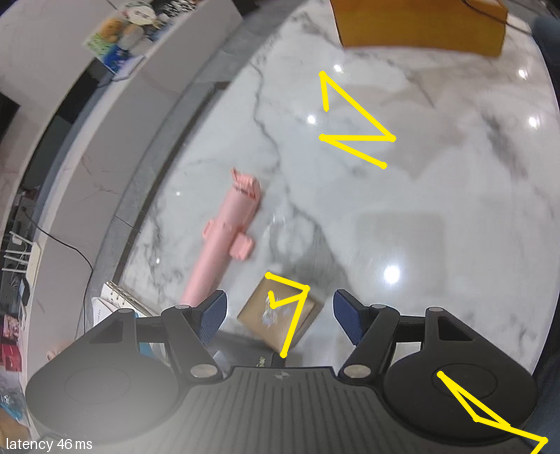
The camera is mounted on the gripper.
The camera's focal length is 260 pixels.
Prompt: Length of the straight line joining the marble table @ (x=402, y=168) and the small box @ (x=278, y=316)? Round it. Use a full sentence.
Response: Measured in 3D, the distance from the marble table @ (x=402, y=168) to the small box @ (x=278, y=316) is 8 inches.

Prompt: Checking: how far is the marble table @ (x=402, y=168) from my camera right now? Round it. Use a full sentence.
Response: The camera sees the marble table @ (x=402, y=168) at a depth of 10 inches.

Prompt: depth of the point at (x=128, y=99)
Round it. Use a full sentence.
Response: Measured from the camera, the point at (x=128, y=99) is 36 inches away.

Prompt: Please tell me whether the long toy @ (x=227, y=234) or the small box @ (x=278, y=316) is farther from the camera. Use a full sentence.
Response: Ranking the long toy @ (x=227, y=234) and the small box @ (x=278, y=316) by depth, the farther comes out as the long toy.

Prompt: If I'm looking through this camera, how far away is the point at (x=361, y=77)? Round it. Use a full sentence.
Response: Measured from the camera, the point at (x=361, y=77) is 12 inches away.

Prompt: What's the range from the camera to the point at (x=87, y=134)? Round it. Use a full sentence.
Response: From the viewpoint of this photo, the point at (x=87, y=134) is 33 inches away.

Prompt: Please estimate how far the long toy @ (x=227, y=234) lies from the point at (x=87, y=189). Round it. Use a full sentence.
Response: The real-world distance between the long toy @ (x=227, y=234) and the point at (x=87, y=189) is approximately 43 inches.

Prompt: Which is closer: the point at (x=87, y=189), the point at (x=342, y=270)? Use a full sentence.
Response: Comparing the point at (x=87, y=189) and the point at (x=342, y=270), the smaller distance from the camera belongs to the point at (x=342, y=270).

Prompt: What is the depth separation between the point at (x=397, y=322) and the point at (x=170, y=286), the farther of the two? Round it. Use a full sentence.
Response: Measured from the camera, the point at (x=170, y=286) sits behind the point at (x=397, y=322) by 9 inches.

